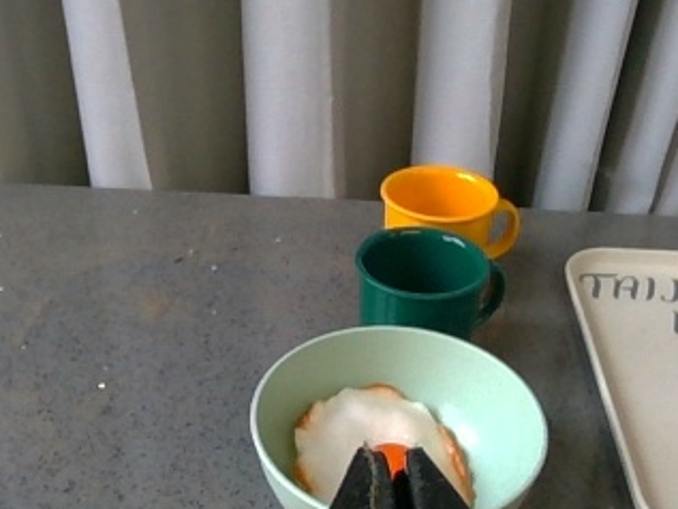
Prompt: Next: the point at (144, 356) or the pale green bowl near (492, 415), which is closer to the camera?
a. the point at (144, 356)
b. the pale green bowl near (492, 415)
Response: b

Prompt: How far apart, point to point, are the pale green bowl near (492, 415) and the point at (612, 441)?
a. 3 inches
b. 5 inches
Response: a

Prompt: Now determine: the point at (426, 368) or the point at (516, 78), which is farther from the camera?
a. the point at (426, 368)
b. the point at (516, 78)
Response: b

Prompt: Please compute the straight-line distance between the point at (52, 217) and the point at (516, 78).
a. 5 inches
b. 3 inches
c. 9 inches
d. 14 inches
Response: d

Prompt: Identify the one closer to the camera: the point at (612, 441) or the point at (52, 217).
a. the point at (612, 441)
b. the point at (52, 217)
Response: a

Prompt: Work out whether the point at (225, 52) or the point at (381, 471) is the more distant one.
a. the point at (381, 471)
b. the point at (225, 52)
Response: b

